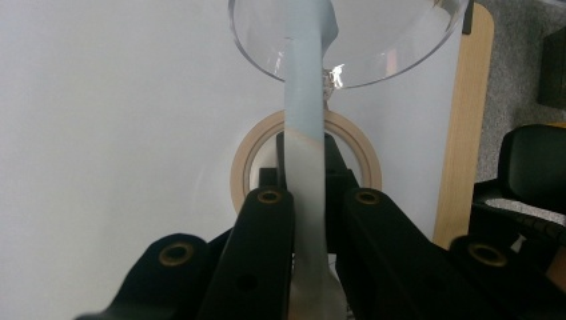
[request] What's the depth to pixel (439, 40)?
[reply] 0.108 m.
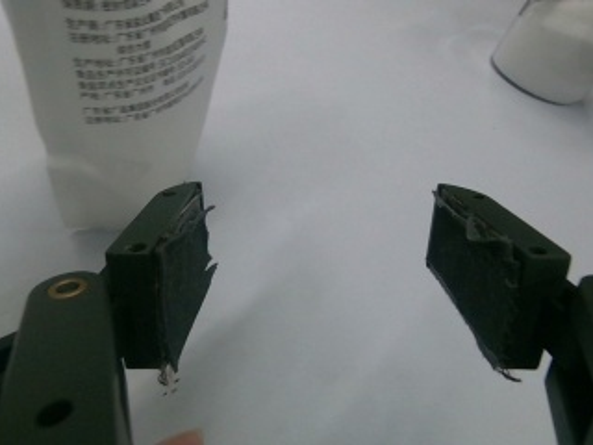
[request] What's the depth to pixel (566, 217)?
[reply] 0.226 m.
